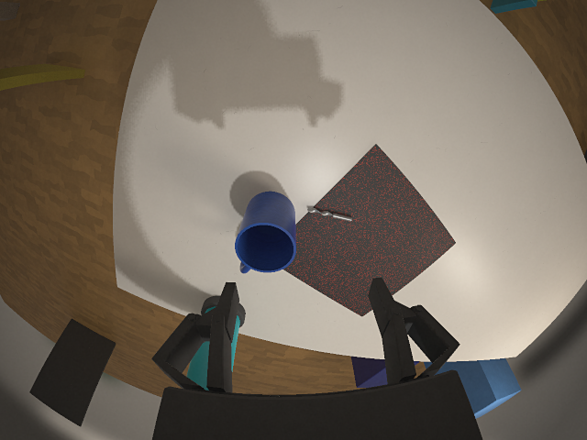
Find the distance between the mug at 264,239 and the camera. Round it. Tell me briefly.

That's 35 cm.

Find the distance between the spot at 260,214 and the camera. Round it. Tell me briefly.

That's 28 cm.

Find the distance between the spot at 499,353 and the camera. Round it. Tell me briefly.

That's 71 cm.

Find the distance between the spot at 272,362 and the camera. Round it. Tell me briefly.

That's 205 cm.

